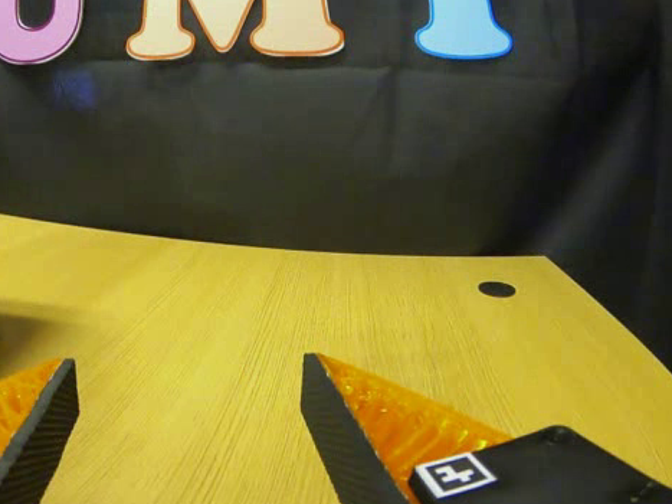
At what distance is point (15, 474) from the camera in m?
0.073

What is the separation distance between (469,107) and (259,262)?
420 mm

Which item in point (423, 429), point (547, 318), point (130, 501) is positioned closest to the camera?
point (423, 429)

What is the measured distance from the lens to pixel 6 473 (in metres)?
0.069

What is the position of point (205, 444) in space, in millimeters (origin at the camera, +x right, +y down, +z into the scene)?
(-79, 160, 293)

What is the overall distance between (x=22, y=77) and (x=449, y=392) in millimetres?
875

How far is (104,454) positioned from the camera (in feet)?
0.844

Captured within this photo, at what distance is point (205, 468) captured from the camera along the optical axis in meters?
0.269

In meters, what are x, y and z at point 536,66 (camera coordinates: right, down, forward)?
(0.354, -0.308, 0.651)

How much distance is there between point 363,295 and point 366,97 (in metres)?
0.337

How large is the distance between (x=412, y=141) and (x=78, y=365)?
1.875 feet

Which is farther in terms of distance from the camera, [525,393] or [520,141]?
[520,141]

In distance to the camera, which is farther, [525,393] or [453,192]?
[453,192]

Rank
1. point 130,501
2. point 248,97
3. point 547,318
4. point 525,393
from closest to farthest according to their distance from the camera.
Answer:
point 130,501 < point 525,393 < point 547,318 < point 248,97

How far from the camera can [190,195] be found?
28.44 inches

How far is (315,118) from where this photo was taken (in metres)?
0.677

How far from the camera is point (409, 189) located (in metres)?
0.718

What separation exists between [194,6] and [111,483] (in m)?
0.726

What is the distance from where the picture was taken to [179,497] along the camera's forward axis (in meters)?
0.238

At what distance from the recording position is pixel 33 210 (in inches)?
28.99

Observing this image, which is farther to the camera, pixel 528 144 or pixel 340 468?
pixel 528 144

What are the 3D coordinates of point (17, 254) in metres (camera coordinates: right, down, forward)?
(-0.457, 0.024, 0.558)

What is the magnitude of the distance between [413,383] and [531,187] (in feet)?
1.583
